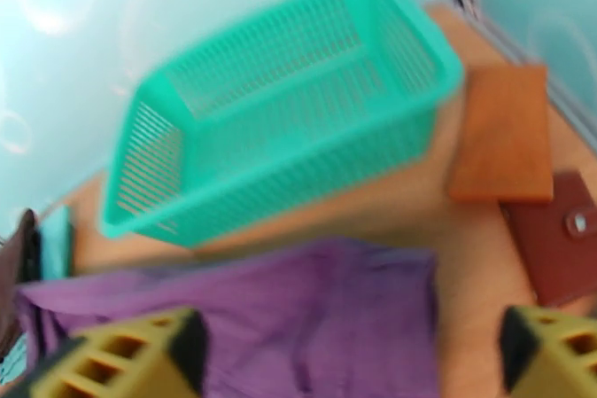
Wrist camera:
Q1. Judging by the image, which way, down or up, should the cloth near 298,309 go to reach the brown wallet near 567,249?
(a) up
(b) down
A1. a

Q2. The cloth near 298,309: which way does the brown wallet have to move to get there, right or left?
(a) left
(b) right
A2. a

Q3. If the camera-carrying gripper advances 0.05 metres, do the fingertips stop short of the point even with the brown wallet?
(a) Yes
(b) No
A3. a

